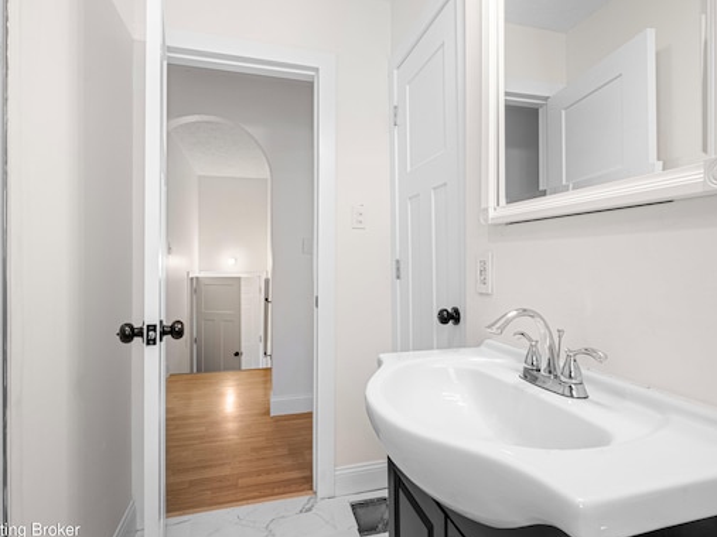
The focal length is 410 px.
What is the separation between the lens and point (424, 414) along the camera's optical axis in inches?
33.0

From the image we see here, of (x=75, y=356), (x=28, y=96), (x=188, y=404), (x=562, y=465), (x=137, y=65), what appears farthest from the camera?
(x=188, y=404)

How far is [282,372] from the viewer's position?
9.70ft

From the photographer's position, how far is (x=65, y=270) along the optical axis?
114 cm

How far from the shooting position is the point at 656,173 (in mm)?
655

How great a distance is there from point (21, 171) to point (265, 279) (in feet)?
15.1

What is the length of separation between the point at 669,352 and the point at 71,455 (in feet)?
4.74

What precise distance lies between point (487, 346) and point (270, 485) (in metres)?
1.44

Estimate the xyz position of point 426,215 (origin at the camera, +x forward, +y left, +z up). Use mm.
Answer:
(1603, -274, 214)

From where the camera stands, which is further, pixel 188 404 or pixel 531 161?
pixel 188 404

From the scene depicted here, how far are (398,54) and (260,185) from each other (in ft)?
16.0

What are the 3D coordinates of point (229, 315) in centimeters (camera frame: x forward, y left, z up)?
(543, 168, -61)

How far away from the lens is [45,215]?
106 cm

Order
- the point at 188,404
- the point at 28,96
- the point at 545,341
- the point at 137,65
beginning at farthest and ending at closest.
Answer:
the point at 188,404 > the point at 137,65 > the point at 28,96 > the point at 545,341

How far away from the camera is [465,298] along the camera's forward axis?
1297 millimetres

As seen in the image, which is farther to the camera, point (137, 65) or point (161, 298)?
point (137, 65)

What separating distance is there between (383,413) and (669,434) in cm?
39

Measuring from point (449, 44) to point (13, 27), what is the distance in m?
1.21

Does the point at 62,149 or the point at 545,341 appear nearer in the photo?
the point at 545,341

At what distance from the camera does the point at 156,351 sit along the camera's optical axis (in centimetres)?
116

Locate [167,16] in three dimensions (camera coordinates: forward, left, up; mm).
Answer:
(1715, 804, 1071)

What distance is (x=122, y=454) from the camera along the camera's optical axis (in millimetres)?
1598

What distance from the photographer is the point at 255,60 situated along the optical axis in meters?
1.81
